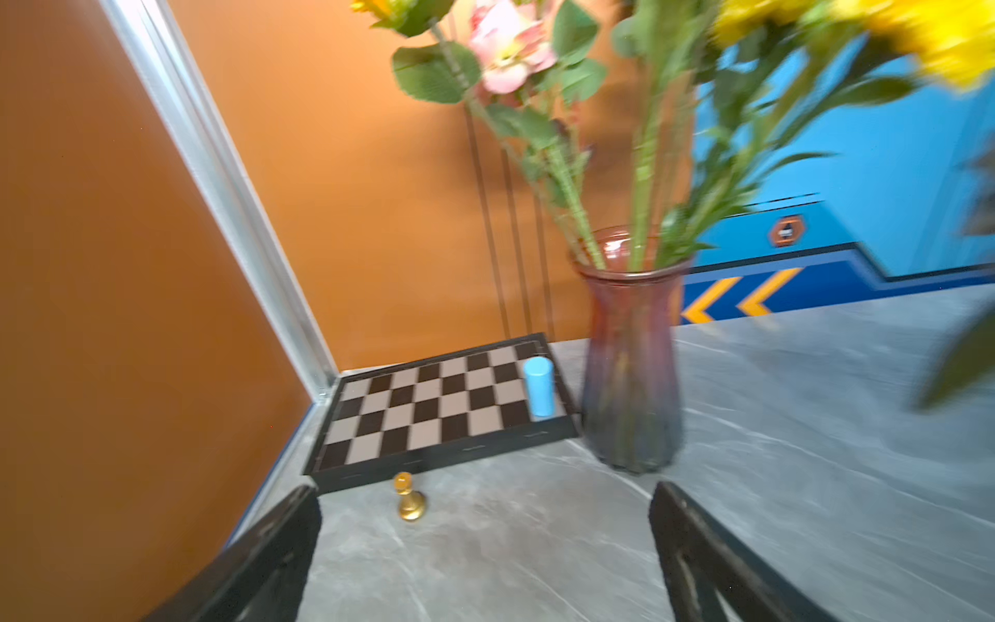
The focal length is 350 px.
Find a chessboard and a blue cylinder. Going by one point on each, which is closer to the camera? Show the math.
Chessboard: pixel (431, 410), depth ~ 43.5 cm
Blue cylinder: pixel (537, 384), depth ~ 37.4 cm
Comparison: 37.4 < 43.5
Answer: blue cylinder
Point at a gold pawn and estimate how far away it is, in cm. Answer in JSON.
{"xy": [410, 498], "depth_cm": 35.8}
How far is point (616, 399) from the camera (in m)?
0.331
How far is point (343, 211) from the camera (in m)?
0.498
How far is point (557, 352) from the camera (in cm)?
54.5
